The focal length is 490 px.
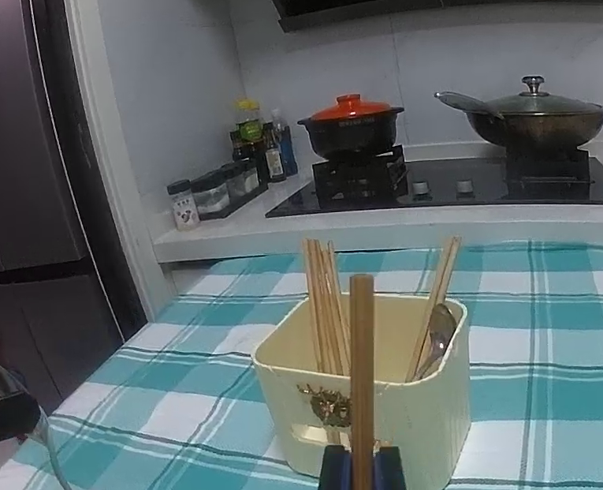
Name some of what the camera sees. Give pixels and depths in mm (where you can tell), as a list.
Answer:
- cream utensil holder (414,416): 315 mm
- single wooden chopstick (362,353)

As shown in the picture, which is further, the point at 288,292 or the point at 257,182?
the point at 257,182

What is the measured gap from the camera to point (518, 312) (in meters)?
0.58

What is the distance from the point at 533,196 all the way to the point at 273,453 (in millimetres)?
682

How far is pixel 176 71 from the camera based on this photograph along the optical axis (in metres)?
1.15

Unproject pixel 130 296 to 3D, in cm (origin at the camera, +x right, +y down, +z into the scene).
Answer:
(-38.8, 10.4, 104.6)

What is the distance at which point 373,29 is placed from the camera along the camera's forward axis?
4.105 ft

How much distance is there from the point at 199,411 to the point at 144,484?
118 mm

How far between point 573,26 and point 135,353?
125.2 centimetres

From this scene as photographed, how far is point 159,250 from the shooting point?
1051 millimetres

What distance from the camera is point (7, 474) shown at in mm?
473

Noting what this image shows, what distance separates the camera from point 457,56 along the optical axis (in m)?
1.19

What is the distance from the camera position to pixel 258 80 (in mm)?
1430

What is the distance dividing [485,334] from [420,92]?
0.91 metres

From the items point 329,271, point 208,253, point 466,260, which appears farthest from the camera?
point 208,253

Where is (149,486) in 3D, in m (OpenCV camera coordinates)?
(-0.159, 0.232, 0.423)

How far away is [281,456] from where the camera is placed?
0.43 m

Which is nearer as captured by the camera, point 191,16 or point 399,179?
point 399,179
